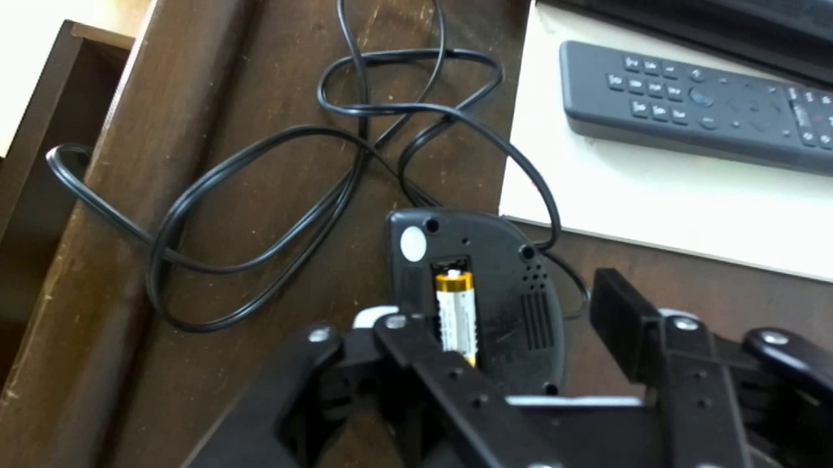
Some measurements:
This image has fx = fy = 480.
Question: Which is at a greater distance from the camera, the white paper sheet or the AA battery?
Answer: the white paper sheet

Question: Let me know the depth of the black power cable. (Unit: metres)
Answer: 0.228 m

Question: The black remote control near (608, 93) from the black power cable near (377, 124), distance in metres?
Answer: 0.105 m

